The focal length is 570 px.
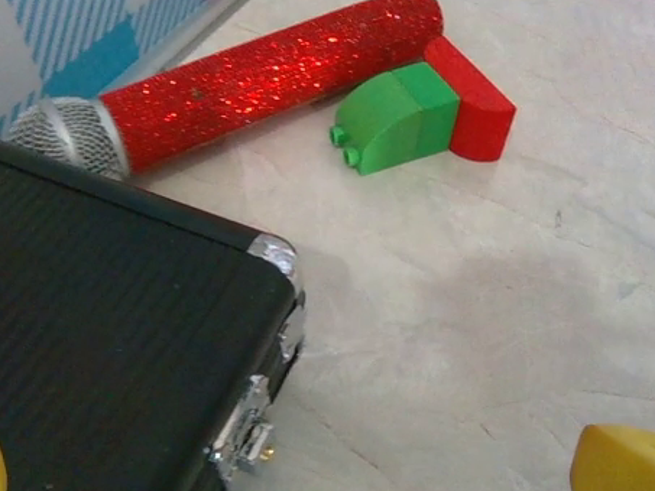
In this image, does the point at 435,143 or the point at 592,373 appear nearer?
the point at 592,373

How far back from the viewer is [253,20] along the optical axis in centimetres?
36.1

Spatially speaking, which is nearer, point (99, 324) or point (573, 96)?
point (99, 324)

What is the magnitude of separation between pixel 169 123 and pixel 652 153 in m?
0.233

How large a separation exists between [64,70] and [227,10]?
0.124m

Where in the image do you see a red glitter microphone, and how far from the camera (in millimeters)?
(262,77), 268 millimeters

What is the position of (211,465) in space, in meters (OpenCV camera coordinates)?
(-0.029, 0.056, 0.142)

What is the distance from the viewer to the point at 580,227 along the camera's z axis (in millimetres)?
259

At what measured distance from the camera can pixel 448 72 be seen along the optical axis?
275mm

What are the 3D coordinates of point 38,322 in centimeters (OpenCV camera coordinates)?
(-7.6, 2.0, 14.4)

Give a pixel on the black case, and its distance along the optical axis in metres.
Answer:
(16, 376), 0.134 metres

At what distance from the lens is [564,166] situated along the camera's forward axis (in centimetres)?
28.3

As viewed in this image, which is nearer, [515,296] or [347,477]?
[347,477]

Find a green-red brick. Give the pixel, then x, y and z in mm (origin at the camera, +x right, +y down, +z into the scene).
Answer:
[420, 114], at (41, -59, 260)

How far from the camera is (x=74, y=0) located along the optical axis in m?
0.341

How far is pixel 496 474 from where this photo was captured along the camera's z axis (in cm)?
19.2

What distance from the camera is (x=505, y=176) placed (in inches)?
10.91

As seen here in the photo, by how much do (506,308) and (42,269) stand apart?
17.1 cm

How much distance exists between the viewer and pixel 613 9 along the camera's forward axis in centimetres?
37.4

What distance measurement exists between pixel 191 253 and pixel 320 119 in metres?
0.158
